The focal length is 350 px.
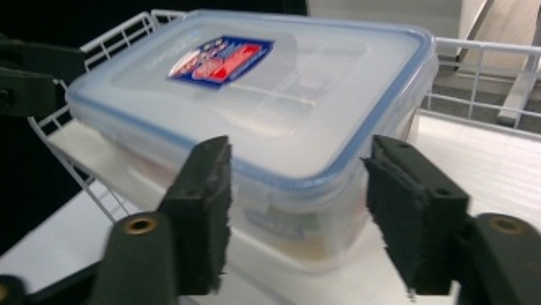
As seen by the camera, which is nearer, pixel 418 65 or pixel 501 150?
pixel 418 65

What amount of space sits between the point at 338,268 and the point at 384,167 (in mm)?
94

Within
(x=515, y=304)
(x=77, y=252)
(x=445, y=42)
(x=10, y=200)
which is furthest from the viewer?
(x=10, y=200)

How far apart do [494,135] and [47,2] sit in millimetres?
1187

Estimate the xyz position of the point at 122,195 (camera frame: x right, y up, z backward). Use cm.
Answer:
(-10.3, -3.0, -24.7)

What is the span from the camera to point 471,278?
6.5cm

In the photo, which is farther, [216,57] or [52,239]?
[52,239]

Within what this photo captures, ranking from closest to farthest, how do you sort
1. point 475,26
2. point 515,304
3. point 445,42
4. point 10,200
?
point 515,304
point 445,42
point 10,200
point 475,26

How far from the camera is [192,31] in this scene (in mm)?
247

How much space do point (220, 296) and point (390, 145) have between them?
0.329m

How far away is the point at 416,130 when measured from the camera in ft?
0.709

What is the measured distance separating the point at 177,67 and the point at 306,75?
8.3 cm

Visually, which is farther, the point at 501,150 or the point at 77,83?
the point at 77,83

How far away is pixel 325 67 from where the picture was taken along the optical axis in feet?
0.574

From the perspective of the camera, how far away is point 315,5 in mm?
1848

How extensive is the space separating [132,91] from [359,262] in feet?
0.496

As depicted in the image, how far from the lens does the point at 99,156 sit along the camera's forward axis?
0.909 feet

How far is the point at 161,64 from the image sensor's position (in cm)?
21.8

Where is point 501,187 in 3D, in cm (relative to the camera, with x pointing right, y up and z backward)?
(11.8, -1.8, -18.0)

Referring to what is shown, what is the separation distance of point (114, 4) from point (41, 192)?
2.097 ft

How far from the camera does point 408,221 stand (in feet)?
0.247

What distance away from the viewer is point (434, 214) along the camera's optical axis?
6.9 centimetres

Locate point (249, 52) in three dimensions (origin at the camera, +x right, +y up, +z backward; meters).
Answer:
(-0.012, 0.058, -0.202)
